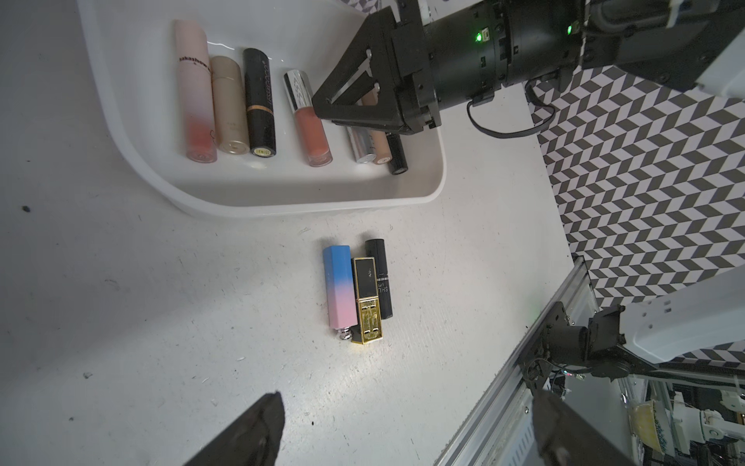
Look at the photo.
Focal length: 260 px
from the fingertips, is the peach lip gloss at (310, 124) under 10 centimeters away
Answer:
No
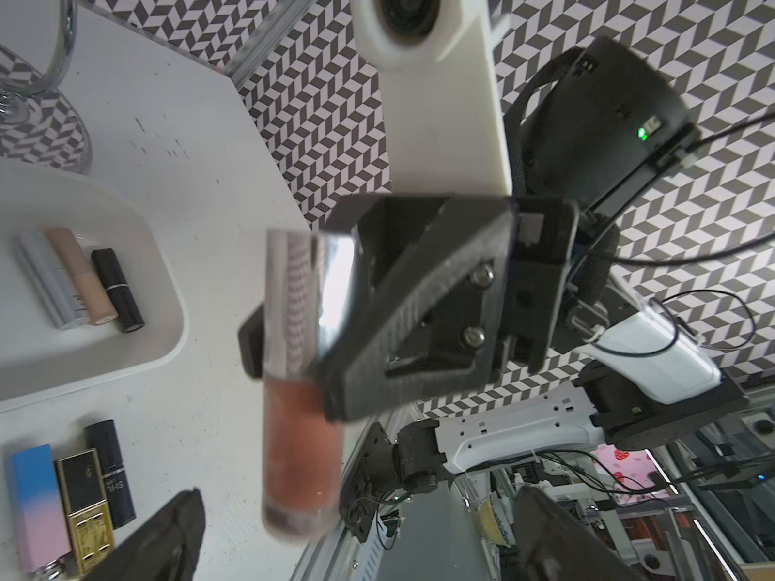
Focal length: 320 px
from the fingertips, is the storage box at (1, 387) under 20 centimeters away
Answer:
No
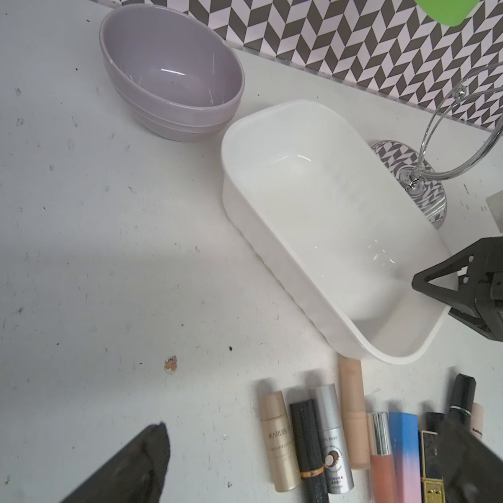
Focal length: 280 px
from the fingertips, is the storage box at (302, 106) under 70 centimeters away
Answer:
Yes
